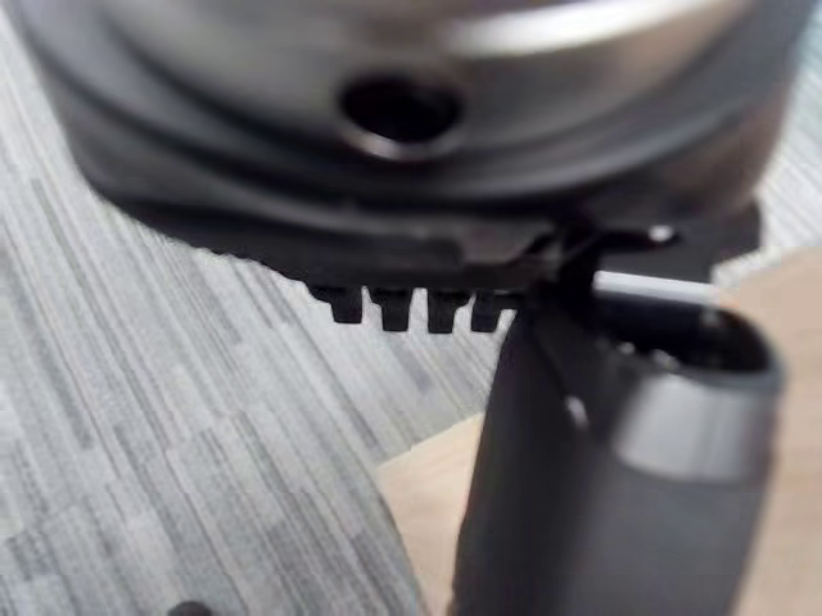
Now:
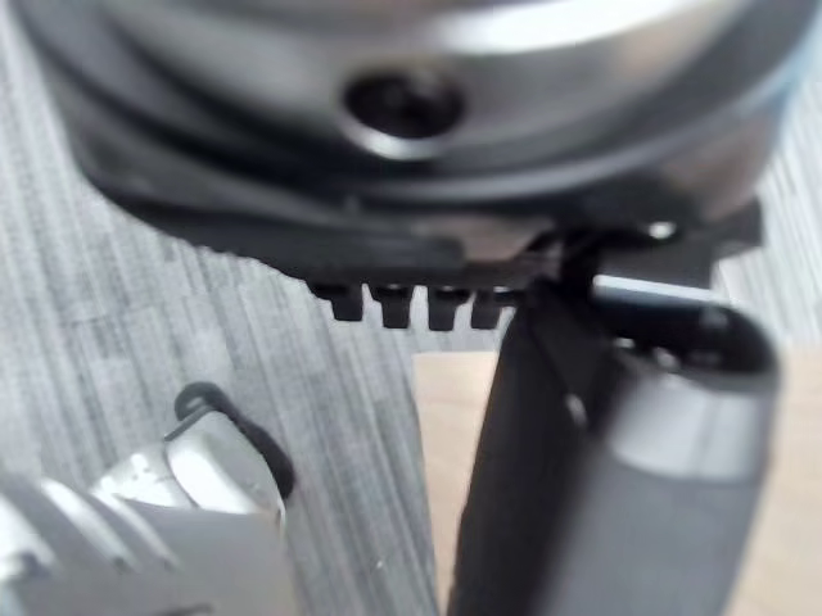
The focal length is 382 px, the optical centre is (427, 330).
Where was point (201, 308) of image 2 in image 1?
[125, 492]
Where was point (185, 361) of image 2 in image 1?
[115, 559]
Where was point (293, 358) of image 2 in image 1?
[240, 517]
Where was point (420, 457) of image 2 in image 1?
[417, 590]
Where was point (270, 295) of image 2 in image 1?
[202, 454]
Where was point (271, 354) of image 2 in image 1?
[214, 521]
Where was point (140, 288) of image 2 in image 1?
[56, 489]
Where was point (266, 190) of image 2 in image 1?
on the gripper
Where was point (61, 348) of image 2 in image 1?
out of view
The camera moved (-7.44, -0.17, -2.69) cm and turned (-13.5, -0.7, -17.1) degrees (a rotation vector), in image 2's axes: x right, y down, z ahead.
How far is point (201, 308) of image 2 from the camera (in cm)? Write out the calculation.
In image 1: (125, 492)
Lens distortion: small
With the camera's turn undone = (125, 492) rotated by (13.5, 0.7, 17.1) degrees = (125, 306)
Shift in x = 125 - 201 = -76 px
Pixels from centre = 125 - 427 = -302 px
Depth = (focal length * move right - pixels from centre * move ahead) / shift = (382 * (-7.44) - (-302) * (-2.69)) / (-76) = (-2842.08 - 812.38) / (-76) = -3654.46 / (-76) = 48.1 cm
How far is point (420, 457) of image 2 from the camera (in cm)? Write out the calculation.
In image 1: (417, 590)
Lens distortion: small
With the camera's turn undone = (417, 590) rotated by (13.5, 0.7, 17.1) degrees = (368, 464)
Shift in x = 368 - 420 = -52 px
Pixels from centre = 368 - 427 = -59 px
Depth = (focal length * move right - pixels from centre * move ahead) / shift = (382 * (-7.44) - (-59) * (-2.69)) / (-52) = (-2842.08 - 158.71) / (-52) = -3000.79 / (-52) = 57.7 cm
